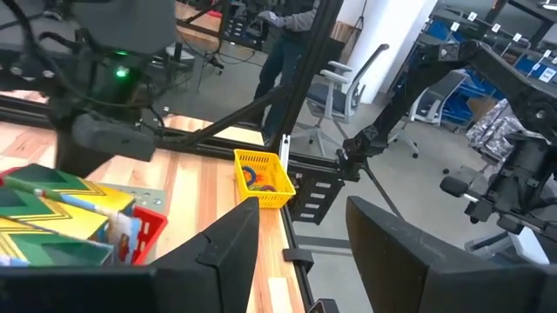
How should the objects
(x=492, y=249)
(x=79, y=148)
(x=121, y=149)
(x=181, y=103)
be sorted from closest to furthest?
(x=121, y=149) → (x=79, y=148) → (x=492, y=249) → (x=181, y=103)

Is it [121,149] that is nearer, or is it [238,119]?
[121,149]

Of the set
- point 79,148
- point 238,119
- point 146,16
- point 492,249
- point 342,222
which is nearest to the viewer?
point 146,16

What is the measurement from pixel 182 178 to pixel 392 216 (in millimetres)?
590

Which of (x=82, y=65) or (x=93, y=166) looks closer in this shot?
(x=82, y=65)

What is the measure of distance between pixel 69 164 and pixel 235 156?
0.410 metres

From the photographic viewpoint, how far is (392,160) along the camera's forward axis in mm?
3418

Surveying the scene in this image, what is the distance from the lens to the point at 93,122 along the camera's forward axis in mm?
215

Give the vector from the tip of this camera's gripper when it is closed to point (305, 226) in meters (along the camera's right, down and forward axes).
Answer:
(0.166, 0.442, 1.827)

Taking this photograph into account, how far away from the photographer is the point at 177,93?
9.334 feet

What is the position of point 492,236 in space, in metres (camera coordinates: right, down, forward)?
(0.970, 0.355, 1.277)

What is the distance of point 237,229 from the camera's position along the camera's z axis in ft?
0.251

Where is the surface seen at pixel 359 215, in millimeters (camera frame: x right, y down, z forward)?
(26, 18, 92)

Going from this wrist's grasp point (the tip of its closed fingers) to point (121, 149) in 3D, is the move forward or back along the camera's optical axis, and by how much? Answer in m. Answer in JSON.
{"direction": "forward", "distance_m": 0.116}

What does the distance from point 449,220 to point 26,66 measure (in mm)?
3102

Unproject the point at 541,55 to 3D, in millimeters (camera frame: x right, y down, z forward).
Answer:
(4145, -1653, 4427)

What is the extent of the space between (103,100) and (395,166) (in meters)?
3.403

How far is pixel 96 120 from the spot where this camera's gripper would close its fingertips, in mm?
194

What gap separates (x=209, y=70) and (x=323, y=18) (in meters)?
3.388

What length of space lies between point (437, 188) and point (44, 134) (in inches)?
136.28

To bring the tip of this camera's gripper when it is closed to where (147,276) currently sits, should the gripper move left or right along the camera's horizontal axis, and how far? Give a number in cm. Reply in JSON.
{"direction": "left", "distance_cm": 2.7}

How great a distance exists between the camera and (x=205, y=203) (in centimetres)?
57.9

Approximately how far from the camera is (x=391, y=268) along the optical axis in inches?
2.86

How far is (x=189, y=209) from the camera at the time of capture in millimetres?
551

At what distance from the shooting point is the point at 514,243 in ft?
3.314

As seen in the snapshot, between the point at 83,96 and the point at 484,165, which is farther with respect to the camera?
the point at 484,165

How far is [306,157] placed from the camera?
0.844 meters
